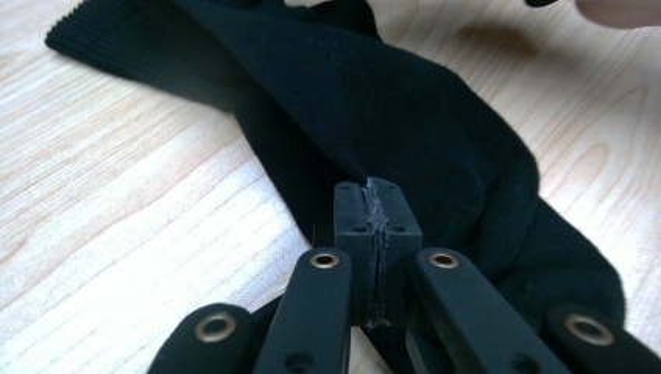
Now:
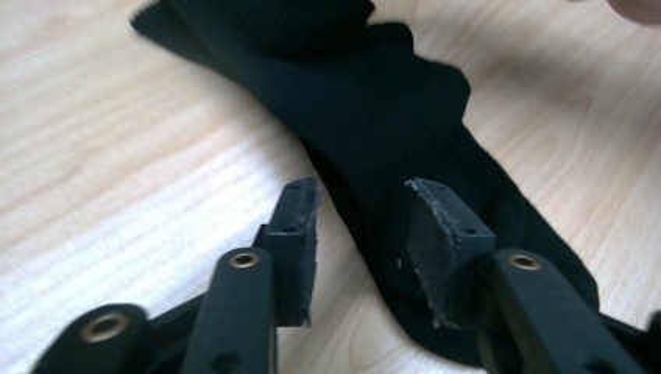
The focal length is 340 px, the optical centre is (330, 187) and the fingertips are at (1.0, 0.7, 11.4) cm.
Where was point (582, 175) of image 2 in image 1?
[647, 189]
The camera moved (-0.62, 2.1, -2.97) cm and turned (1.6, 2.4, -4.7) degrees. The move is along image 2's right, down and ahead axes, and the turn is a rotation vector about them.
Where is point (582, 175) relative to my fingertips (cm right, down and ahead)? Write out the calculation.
Match in image 1: (647, 189)
Lens distortion: small
With the camera's turn undone = (647, 189) rotated by (-1.6, -2.4, 4.7) degrees = (620, 223)
Parallax in y = 223 - 175 = 48 px
Pixels from centre = 223 - 187 = 36 px
Depth = (focal length · move down - pixels from centre · move ahead) / parallax = (340 · 2.1 - 36 · (-2.97)) / 48 = (714 - (-106.92)) / 48 = 820.92 / 48 = 17.1 cm
Right of the camera = (x - centre x) · depth / focal length = (582 - 330) · 17.1 / 340 = 12.7 cm
Down from the camera = (y - centre y) · depth / focal length = (175 - 187) · 17.1 / 340 = -0.6 cm
From the fingertips = (right, down, depth) - fingertips = (12.7, -0.6, 17.1) - (1.0, 0.7, 11.4) = (11.7, -1.3, 5.7) cm
Is that point where the fingertips would close? no
